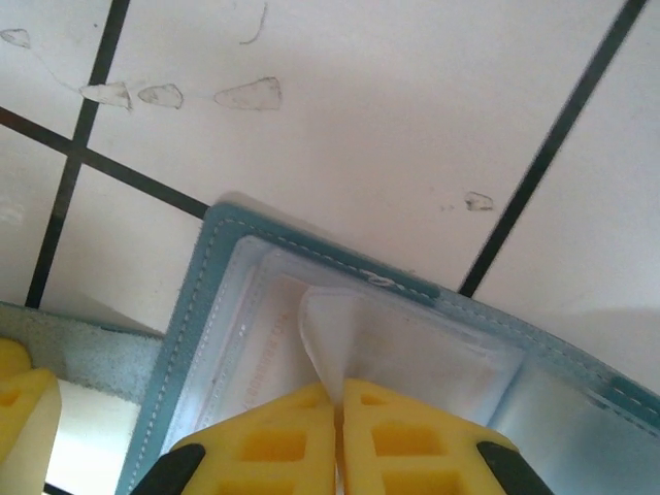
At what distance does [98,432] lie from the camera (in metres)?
0.116

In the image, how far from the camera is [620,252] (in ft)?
0.304

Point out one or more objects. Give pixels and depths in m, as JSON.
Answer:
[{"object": "pale card", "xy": [345, 335], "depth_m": 0.099}]

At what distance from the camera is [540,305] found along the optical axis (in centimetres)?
9.7

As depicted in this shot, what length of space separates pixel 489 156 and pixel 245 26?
0.061 meters

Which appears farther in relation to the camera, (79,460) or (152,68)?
(79,460)

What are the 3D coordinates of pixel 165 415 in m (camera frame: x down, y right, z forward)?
(0.045, -0.045, 0.110)

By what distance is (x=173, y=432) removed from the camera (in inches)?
4.37

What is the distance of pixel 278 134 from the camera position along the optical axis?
9.3cm

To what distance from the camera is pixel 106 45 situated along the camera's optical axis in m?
0.092

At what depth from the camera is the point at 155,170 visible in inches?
3.84

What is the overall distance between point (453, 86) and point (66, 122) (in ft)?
0.297

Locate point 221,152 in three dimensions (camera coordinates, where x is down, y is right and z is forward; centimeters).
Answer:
(-2.3, -2.5, 9.5)

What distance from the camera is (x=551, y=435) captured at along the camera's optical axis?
0.100 meters

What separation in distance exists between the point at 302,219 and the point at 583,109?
0.066 metres

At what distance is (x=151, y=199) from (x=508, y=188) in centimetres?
8.5

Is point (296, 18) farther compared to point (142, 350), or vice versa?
point (142, 350)
